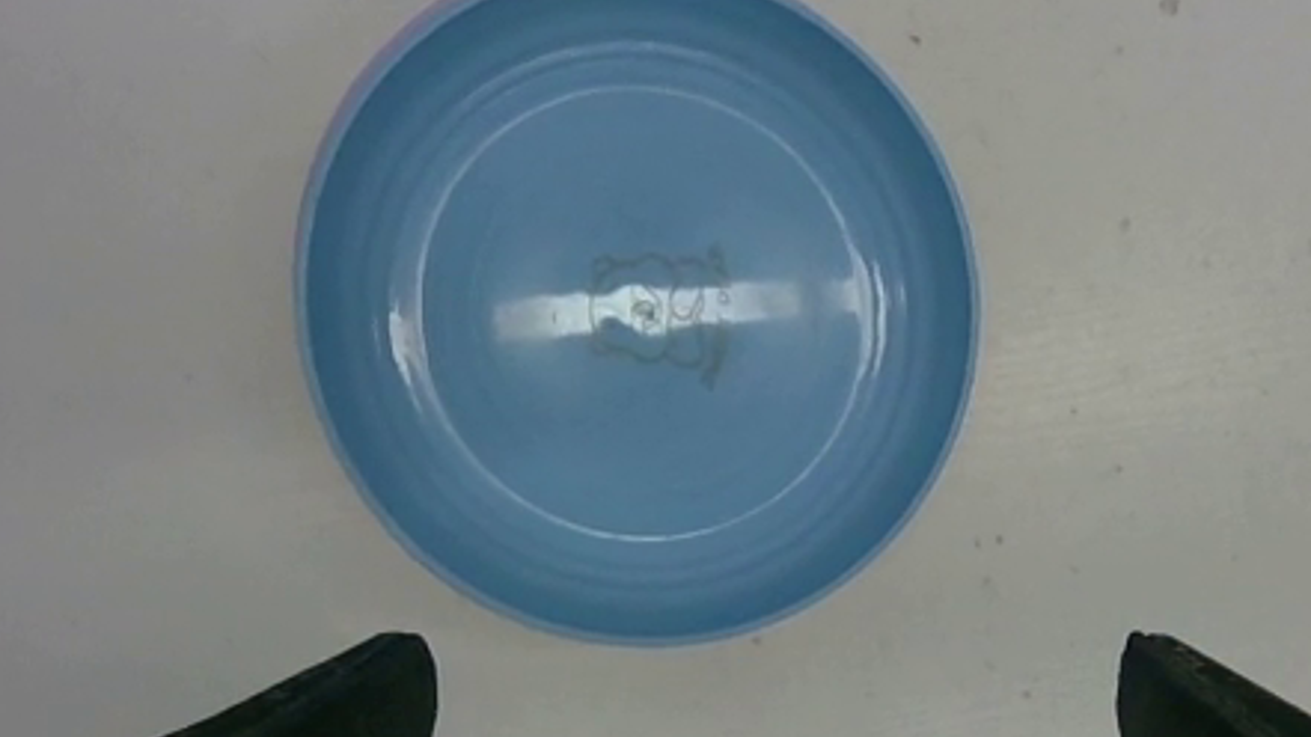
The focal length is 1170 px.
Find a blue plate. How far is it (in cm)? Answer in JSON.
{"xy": [640, 263], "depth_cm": 37.7}
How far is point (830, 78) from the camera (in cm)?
36.3
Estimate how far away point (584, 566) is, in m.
0.369
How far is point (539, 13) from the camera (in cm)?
33.5
